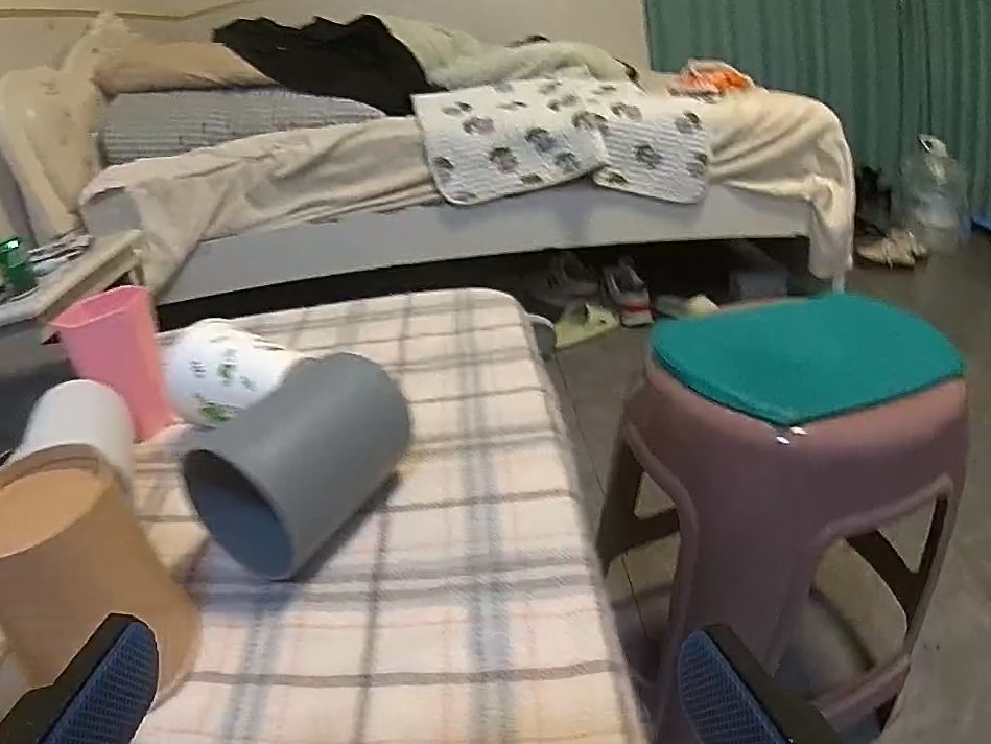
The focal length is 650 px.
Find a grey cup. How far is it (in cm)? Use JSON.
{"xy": [278, 479], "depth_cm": 25.4}
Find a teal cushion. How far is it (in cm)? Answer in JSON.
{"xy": [824, 356], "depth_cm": 46.9}
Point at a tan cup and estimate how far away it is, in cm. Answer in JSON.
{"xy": [52, 545], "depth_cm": 18.9}
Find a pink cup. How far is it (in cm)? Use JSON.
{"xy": [110, 338], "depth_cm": 37.5}
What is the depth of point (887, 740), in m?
0.587
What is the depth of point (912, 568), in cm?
64.1
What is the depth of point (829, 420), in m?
0.405
